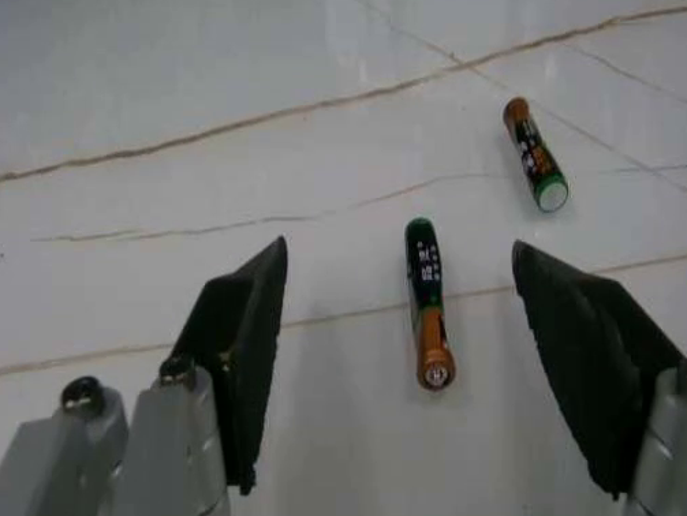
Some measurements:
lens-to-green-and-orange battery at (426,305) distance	4.6 in
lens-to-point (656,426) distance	2.8 in
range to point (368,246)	5.8 in
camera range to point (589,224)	5.4 in
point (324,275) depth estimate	5.7 in
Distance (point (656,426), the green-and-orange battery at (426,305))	2.2 in
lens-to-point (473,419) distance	4.2 in
